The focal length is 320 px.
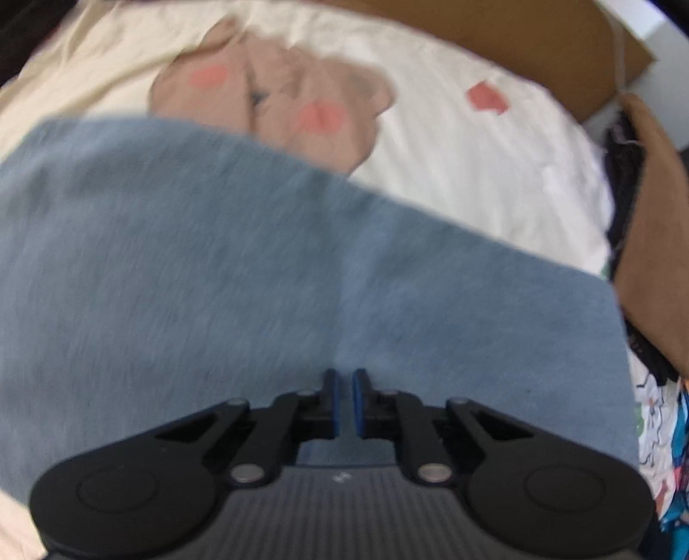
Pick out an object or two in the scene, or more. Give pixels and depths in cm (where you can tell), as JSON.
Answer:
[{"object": "blue denim garment", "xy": [258, 275], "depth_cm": 13.8}, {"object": "brown garment", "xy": [655, 241]}, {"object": "cream bed sheet", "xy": [495, 182], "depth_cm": 24.6}]

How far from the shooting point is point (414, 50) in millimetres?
272

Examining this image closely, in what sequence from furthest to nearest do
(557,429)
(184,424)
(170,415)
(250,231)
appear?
1. (557,429)
2. (250,231)
3. (170,415)
4. (184,424)

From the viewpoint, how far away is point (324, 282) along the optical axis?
0.507ft

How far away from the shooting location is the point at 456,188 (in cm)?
23.1

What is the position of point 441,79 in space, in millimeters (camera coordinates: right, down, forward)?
(105, -241, 268)

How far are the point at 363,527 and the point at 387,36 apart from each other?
0.414 metres

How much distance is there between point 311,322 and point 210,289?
1.88 inches

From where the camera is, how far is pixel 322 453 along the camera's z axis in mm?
137

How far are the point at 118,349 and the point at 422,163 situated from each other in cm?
23.4

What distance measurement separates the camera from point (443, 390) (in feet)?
0.546

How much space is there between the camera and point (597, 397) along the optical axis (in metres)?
0.179

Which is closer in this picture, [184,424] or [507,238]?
[184,424]

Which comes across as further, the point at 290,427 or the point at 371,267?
the point at 371,267

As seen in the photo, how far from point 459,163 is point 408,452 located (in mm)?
245

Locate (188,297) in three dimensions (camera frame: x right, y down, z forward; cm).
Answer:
(-6.4, -0.3, 12.2)

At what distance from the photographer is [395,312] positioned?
17.0 cm

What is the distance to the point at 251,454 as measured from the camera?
0.066 m
